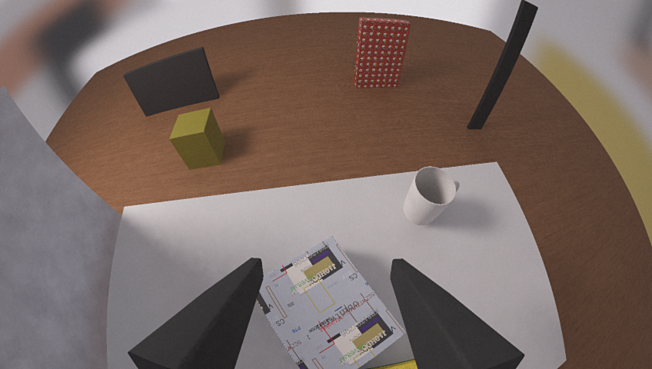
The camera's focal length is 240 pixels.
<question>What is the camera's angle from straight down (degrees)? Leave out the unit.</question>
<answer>34</answer>
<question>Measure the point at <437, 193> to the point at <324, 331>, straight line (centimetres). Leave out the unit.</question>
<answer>30.4</answer>
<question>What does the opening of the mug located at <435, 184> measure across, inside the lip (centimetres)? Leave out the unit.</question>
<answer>7.1</answer>
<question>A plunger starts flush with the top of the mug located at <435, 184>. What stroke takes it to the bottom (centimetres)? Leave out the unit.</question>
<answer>8.0</answer>
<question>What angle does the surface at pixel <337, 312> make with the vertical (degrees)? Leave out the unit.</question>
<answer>90</answer>
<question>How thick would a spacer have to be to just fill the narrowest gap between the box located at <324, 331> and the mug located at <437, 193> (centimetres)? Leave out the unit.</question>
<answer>14.0</answer>
